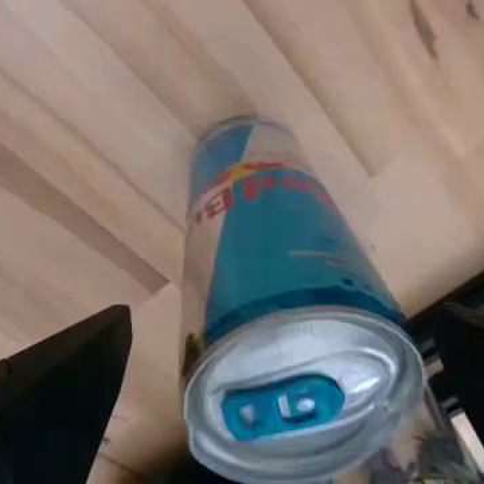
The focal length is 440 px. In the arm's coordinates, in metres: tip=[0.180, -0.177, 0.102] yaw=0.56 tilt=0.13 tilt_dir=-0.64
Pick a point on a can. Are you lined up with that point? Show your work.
Can: pixel (301, 365)
Going straight down, the gripper lands at: (289, 318)
Error right in the picture ≈ 0.000 m
Error up in the picture ≈ 0.005 m (measured parallel to the ground, though from here the point appears below the landing spot)
Picture right, in the arm's axes = (cos(yaw), sin(yaw)) = (cos(0.56), sin(0.56)) = (0.847, 0.531)
Picture up, in the arm's axes = (-sin(yaw), cos(yaw)) = (-0.531, 0.847)
Move = error right · picture right + error up · picture up = 0.000 · (0.847, 0.531) + 0.005 · (-0.531, 0.847) = (-0.003, 0.004) m
New position = tip + move = (0.180, -0.177) + (-0.003, 0.004) = (0.177, -0.173) m
Distance to move = √((-0.003)² + 0.004²) = 0.005 m
Lined up (within 0.02 m)? 0.005 < 0.02, so yes
